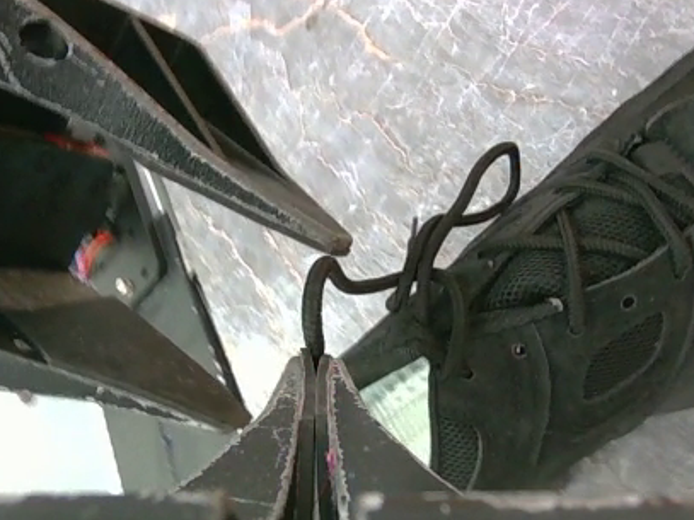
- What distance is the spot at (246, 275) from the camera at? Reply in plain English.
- It's about 40.8 cm away.
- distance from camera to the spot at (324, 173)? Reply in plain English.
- About 38.5 cm from the camera.
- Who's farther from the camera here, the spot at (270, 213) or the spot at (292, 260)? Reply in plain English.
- The spot at (292, 260).
